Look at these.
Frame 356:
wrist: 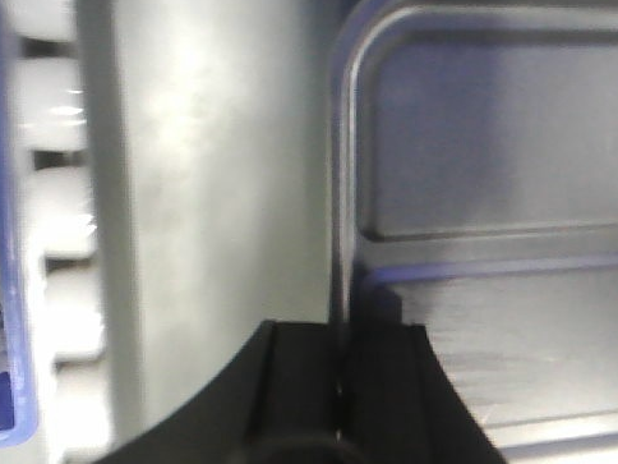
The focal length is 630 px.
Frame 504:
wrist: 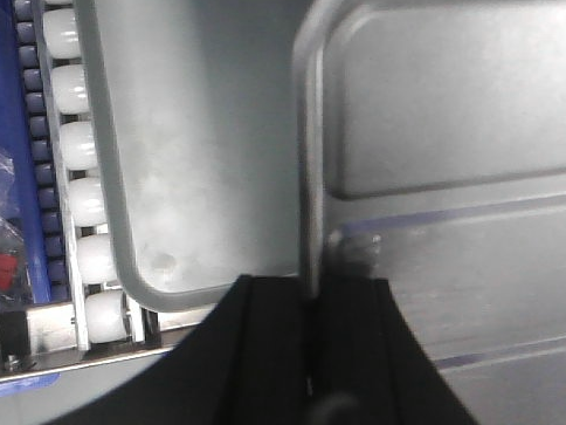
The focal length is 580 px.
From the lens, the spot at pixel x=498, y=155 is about 5.0 inches away.
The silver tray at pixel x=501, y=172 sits 5.0 inches from the camera.
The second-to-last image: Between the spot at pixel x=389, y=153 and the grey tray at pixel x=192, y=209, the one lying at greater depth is the grey tray at pixel x=192, y=209.
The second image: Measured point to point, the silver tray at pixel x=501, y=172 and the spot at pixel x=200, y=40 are 10.6 inches apart.
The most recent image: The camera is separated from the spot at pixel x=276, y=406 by 3.2 inches.
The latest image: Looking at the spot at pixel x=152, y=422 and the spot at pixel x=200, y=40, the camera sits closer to the spot at pixel x=152, y=422.
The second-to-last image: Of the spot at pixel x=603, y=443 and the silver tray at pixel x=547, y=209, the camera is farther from the spot at pixel x=603, y=443.
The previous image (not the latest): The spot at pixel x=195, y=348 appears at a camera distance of 9.0 inches.
